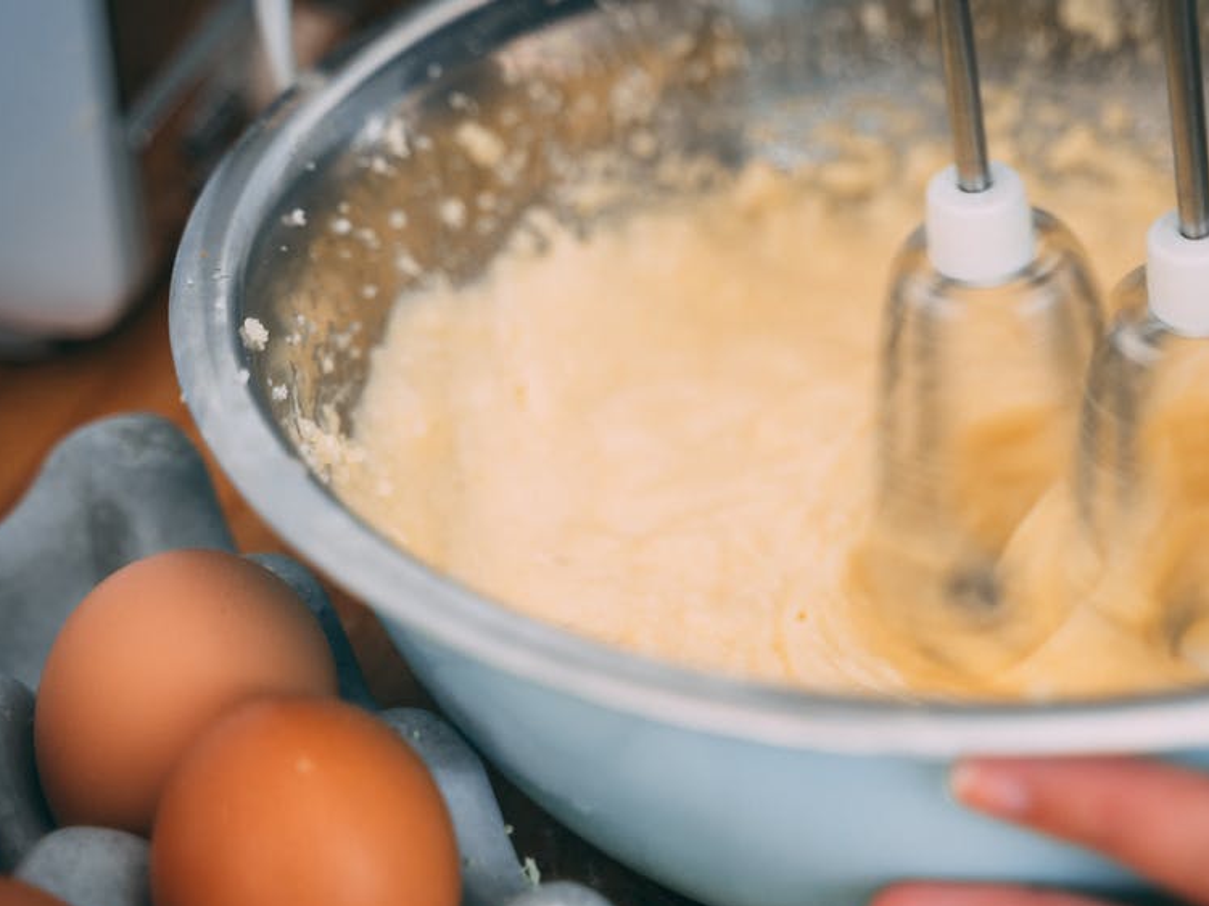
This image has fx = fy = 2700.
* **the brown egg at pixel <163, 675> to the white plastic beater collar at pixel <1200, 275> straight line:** 17.1 centimeters
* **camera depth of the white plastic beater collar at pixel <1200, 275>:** 42.0 centimeters
